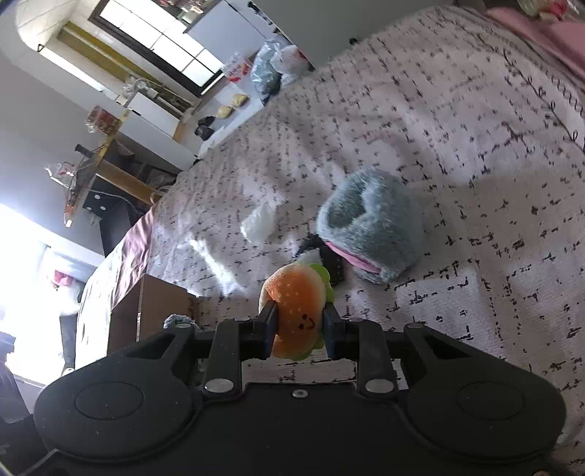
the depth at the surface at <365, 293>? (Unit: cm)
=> Approx. 22.2 centimetres
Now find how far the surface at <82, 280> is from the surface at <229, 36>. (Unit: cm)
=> Approx. 258.3 centimetres
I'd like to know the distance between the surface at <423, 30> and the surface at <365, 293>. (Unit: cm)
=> Approx. 40.5 centimetres
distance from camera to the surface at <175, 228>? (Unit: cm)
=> Approx. 56.1 centimetres
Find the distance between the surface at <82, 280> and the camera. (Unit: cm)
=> Approx. 188.7 centimetres
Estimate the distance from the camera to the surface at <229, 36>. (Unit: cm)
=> Approx. 189.2 centimetres
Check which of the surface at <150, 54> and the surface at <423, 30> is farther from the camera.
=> The surface at <150, 54>
